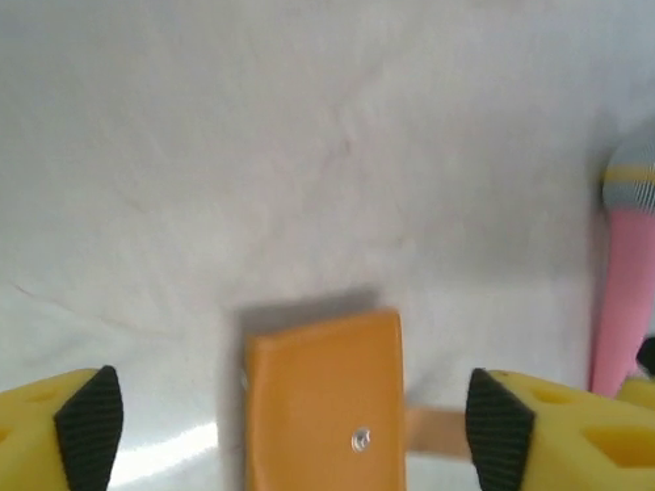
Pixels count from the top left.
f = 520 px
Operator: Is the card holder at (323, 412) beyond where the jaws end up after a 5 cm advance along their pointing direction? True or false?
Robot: true
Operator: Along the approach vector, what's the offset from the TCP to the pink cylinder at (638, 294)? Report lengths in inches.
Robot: 7.7 in
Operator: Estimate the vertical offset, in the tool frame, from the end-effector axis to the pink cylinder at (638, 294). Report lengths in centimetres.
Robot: down 12.1 cm
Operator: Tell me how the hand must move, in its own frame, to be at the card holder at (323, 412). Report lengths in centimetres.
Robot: right 1.3 cm, down 9.2 cm, forward 7.8 cm
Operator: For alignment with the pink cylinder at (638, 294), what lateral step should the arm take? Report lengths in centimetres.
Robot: right 22.1 cm
